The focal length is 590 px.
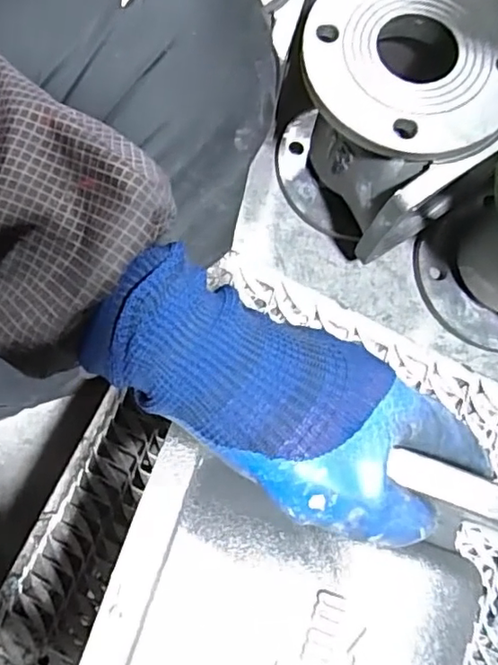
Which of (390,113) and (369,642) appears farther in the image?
(390,113)

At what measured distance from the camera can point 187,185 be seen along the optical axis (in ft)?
0.878

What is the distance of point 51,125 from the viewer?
0.194 m

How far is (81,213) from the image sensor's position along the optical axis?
194 mm

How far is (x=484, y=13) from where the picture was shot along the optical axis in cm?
47.4

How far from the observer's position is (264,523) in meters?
0.256

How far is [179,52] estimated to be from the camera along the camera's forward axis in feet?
0.754

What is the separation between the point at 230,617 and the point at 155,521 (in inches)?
1.91

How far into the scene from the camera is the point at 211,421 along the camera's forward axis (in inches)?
7.80

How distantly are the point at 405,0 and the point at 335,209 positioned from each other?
20.9 cm

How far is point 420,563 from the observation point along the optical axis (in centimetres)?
24.9

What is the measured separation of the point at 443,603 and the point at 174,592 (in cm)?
11.1

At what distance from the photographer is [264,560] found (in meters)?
0.249

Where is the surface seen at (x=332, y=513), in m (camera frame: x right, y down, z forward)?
(0.028, 0.062, 0.205)

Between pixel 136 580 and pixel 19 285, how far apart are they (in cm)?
12.6

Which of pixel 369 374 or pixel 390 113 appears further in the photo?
pixel 390 113

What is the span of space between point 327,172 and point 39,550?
0.426 m

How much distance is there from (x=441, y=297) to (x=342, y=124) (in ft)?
0.783

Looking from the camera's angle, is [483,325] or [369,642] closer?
[369,642]

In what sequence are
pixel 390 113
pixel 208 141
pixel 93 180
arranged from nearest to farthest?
1. pixel 93 180
2. pixel 208 141
3. pixel 390 113

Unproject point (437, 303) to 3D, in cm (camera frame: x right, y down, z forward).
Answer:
(19.5, -3.1, 62.1)

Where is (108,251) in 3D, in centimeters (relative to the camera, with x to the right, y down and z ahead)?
(-4.4, -2.5, 17.9)

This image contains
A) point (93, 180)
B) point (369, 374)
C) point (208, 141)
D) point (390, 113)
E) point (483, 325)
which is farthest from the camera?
point (483, 325)
